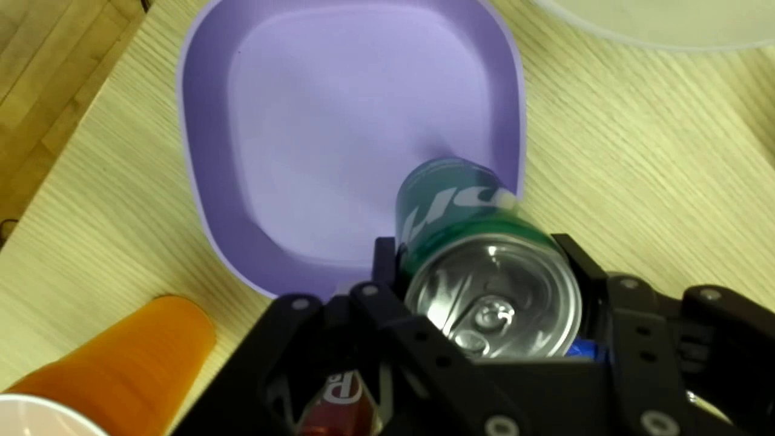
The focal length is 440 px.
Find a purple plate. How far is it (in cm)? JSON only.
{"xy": [340, 89], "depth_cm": 25.3}
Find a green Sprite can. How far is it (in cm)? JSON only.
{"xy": [485, 273], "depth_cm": 13.1}
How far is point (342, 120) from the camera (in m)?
0.26
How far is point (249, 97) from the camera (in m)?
0.26
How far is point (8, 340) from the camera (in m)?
0.34
